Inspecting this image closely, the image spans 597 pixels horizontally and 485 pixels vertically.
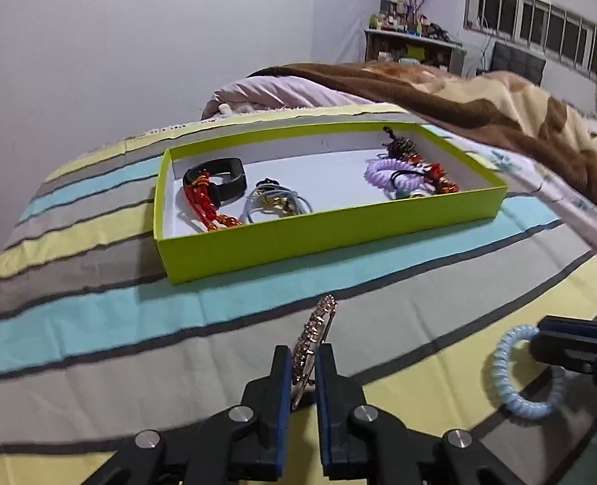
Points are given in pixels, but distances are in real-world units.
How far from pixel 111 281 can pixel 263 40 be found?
163.0 cm

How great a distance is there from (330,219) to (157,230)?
0.332ft

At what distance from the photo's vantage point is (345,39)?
1.854 m

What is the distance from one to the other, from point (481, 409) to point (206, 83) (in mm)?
1505

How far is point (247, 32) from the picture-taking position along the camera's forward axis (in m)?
1.267

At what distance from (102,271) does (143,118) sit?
1187 mm

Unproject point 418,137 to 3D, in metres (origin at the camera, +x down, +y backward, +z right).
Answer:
(-0.126, -0.325, 0.139)

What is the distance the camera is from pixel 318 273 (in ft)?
0.602

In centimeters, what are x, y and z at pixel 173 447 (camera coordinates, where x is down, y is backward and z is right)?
(5.2, -6.1, -3.3)

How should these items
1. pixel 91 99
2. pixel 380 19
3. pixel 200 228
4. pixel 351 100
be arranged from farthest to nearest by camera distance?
pixel 380 19
pixel 91 99
pixel 351 100
pixel 200 228

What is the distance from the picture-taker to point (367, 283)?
0.583ft

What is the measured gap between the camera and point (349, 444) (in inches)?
2.54

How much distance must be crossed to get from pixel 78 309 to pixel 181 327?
78 mm

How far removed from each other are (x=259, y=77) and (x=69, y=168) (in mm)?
501

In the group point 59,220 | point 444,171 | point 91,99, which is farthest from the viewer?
point 91,99

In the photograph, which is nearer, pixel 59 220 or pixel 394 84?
pixel 59 220

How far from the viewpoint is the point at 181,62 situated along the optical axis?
1104 mm

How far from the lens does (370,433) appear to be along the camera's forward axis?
65 millimetres

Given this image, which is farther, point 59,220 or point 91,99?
point 91,99

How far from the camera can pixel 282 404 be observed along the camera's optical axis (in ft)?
0.260

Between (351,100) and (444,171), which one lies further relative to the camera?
(351,100)

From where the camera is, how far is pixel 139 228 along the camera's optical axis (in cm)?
22.0

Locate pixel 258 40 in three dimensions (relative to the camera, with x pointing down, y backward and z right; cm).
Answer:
(-107.2, -134.7, -20.8)
